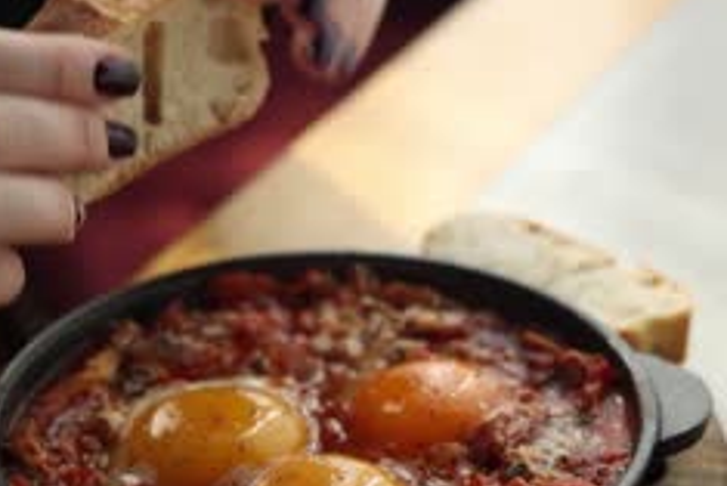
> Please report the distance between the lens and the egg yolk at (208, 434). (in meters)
0.780 m
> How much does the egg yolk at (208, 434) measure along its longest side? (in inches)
1.8 in
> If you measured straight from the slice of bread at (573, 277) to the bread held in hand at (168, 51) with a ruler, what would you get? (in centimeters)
12.4 cm
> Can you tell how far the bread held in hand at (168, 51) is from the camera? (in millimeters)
849 mm
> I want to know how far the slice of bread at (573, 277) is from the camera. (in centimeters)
86.7 cm
